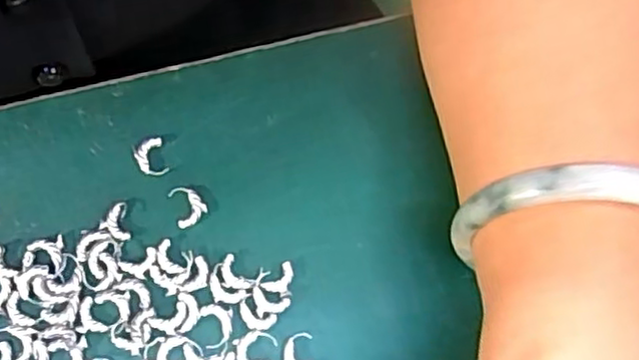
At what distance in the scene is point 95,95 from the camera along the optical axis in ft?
0.821

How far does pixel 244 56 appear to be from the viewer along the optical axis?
0.869 ft

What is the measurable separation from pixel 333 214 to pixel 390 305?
0.128ft

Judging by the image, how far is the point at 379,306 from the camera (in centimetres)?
25.2

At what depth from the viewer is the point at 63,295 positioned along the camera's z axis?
0.747ft

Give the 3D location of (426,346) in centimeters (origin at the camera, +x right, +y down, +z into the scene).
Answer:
(3.7, 6.0, 25.3)

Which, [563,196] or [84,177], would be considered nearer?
[563,196]

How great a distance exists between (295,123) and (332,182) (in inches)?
1.04

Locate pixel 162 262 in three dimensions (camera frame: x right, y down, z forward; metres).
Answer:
(-0.057, 0.030, 0.238)

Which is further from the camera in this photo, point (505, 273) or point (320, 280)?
point (320, 280)

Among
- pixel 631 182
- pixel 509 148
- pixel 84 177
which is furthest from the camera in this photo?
pixel 84 177

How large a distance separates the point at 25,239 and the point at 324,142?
0.389 feet

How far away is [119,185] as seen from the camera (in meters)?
0.243

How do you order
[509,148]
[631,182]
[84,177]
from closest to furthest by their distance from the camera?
[631,182] < [509,148] < [84,177]

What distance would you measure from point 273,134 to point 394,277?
69mm

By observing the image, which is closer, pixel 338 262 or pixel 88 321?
pixel 88 321

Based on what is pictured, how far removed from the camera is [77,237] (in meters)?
0.235

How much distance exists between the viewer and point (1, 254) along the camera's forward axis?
227mm

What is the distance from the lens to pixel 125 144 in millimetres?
247

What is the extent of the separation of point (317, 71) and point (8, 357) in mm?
158

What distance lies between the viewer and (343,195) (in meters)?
0.261

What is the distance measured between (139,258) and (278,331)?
0.057 metres

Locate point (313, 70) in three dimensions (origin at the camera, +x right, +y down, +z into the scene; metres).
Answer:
(-0.003, -0.042, 0.270)
